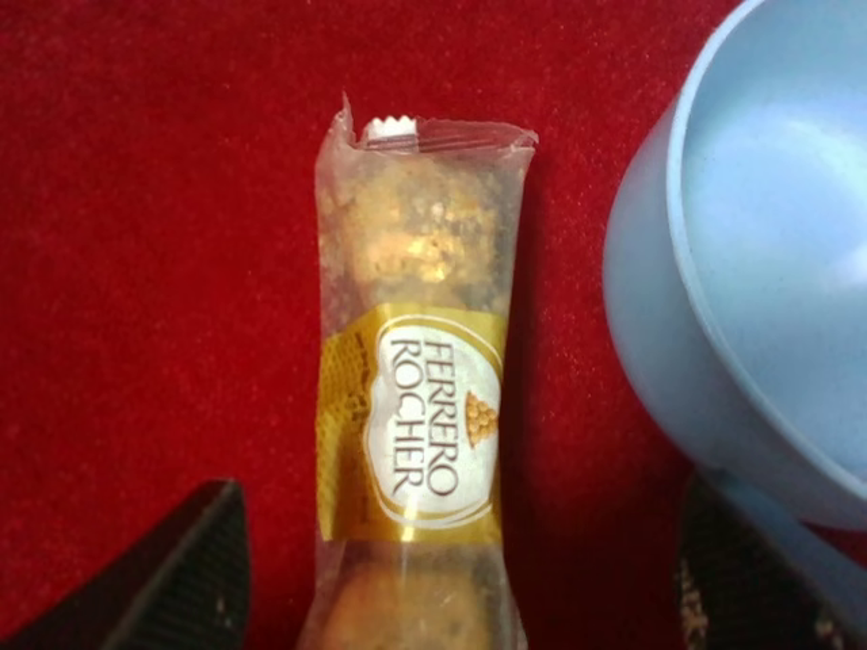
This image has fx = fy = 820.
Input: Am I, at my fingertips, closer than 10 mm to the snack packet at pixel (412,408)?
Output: No
